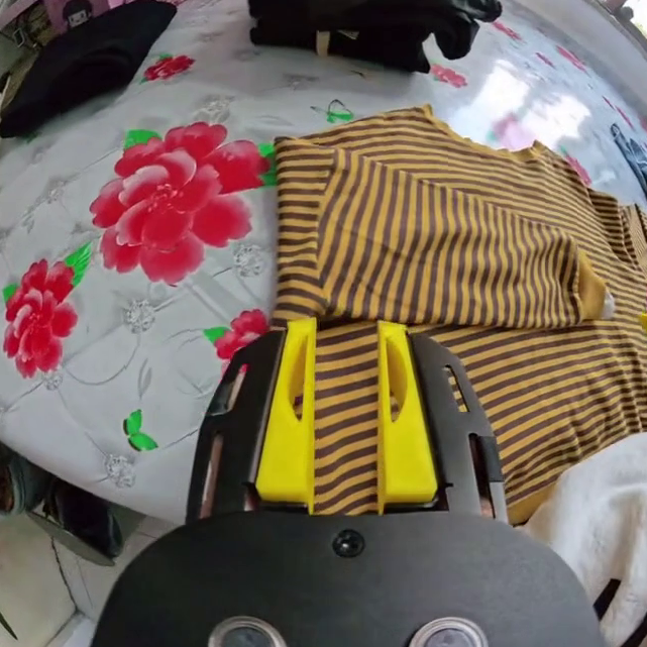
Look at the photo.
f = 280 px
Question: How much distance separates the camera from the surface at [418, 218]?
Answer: It's 0.325 m away.

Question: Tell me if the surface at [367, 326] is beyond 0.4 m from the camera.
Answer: No.

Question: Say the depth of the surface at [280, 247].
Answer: The surface at [280, 247] sits about 0.300 m away.

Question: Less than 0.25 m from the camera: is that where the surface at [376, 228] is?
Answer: No.

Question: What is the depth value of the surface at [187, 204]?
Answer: About 0.312 m.

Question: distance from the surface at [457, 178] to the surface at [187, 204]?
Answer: Just about 0.372 m.

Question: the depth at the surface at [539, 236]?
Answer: Maybe 0.345 m.

